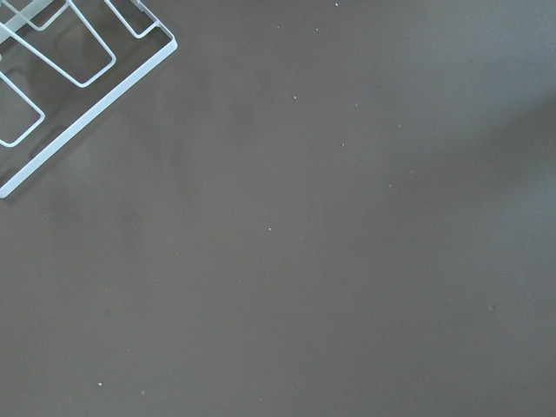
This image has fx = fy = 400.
Could you tell me how far apart pixel (x=319, y=360) and pixel (x=353, y=92) really are, in cm? Format: JSON Answer: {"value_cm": 25.8}
Could you tell me how far apart pixel (x=477, y=315) and pixel (x=519, y=323) really are, in cm? Format: JSON Answer: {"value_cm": 3.9}
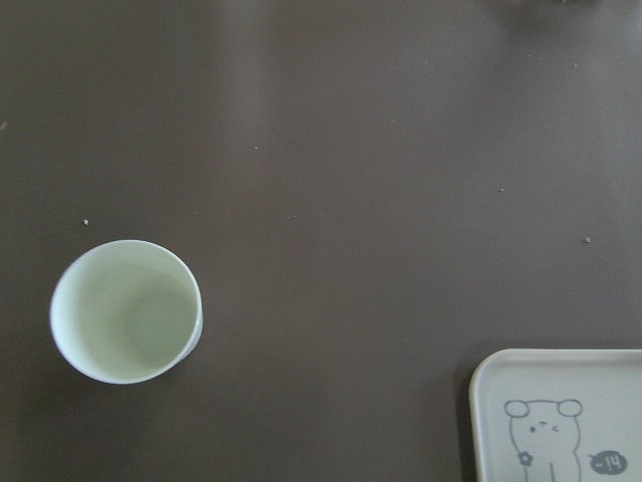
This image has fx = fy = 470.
Could you tell me how far apart pixel (x=57, y=441) and pixel (x=390, y=321) really are, in cm? Format: JSON Answer: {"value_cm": 23.7}
Could you tell me how far apart pixel (x=293, y=310) and pixel (x=364, y=289) really are, in cm? Format: JSON Answer: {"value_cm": 5.6}
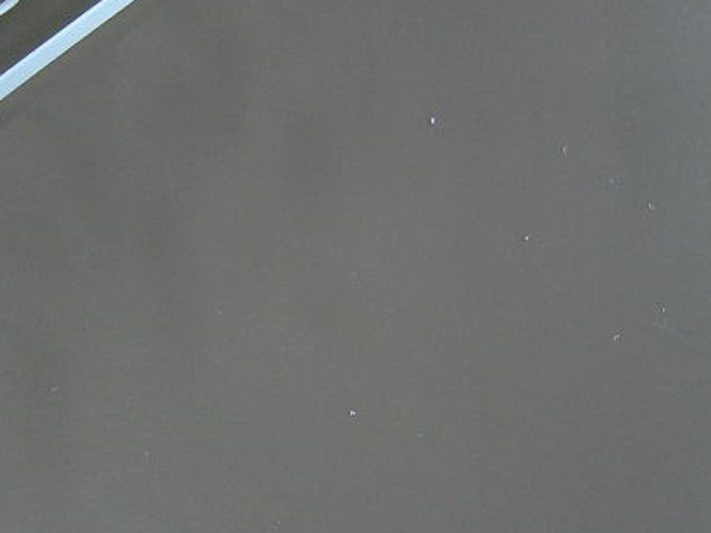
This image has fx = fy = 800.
Could you tell me how far apart pixel (x=635, y=50) and pixel (x=282, y=376) really are, in cm? Format: JSON Answer: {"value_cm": 21.7}
Could you tell me how far apart pixel (x=454, y=428) and pixel (x=7, y=506) really are, in cm? Format: JSON Answer: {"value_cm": 19.1}
